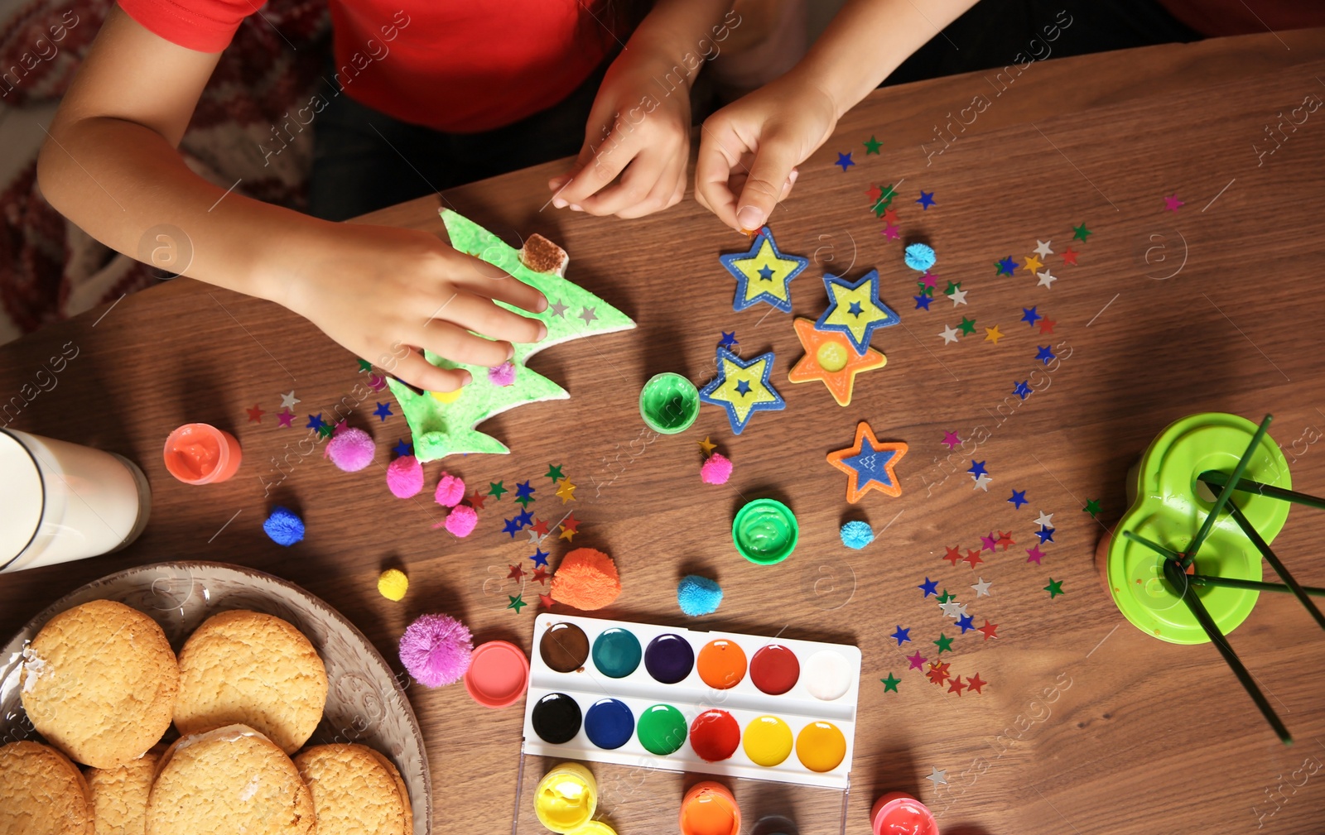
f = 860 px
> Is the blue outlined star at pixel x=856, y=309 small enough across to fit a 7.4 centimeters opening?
yep
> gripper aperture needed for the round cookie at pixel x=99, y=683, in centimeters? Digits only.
8.2
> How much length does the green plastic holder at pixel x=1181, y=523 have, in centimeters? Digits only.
11.8
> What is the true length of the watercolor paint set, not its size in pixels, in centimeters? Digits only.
17.5
